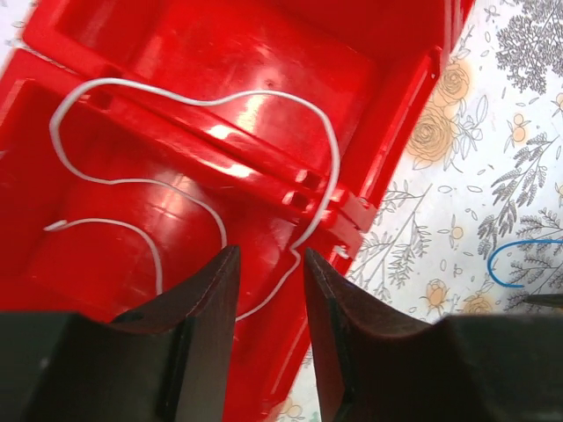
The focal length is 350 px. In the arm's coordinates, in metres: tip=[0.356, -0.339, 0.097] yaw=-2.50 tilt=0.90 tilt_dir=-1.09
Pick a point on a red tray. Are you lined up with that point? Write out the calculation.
Red tray: at (175, 52)
Spot straight below the gripper: (250, 242)
Error right in the picture ~ -0.047 m
Error up in the picture ~ 0.115 m
Picture right, in the arm's axes = (cos(yaw), sin(yaw)) = (cos(-2.50), sin(-2.50)) = (-0.801, -0.598)
Picture up, in the arm's axes = (-sin(yaw), cos(yaw)) = (0.598, -0.801)
Move = error right * picture right + error up * picture up = -0.047 * (-0.801, -0.598) + 0.115 * (0.598, -0.801) = (0.106, -0.064) m
Target = tip + move = (0.356, -0.339) + (0.106, -0.064) = (0.462, -0.403) m
Distance to move = sqrt(0.106**2 + (-0.064)**2) = 0.124 m
Lined up (within 0.02 m)? 0.124 >= 0.02, so no
